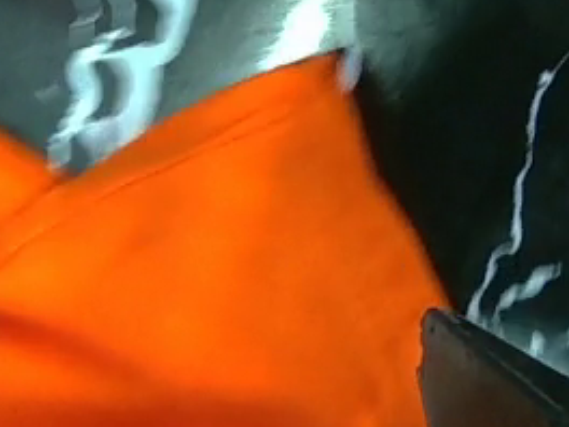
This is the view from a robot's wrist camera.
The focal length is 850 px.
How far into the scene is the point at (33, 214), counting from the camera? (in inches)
7.1
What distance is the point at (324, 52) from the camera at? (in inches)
6.2
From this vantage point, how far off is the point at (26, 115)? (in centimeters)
18.3
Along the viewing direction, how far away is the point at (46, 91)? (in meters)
0.180
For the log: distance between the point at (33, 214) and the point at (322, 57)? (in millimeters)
72
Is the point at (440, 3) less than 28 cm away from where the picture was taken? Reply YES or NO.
YES
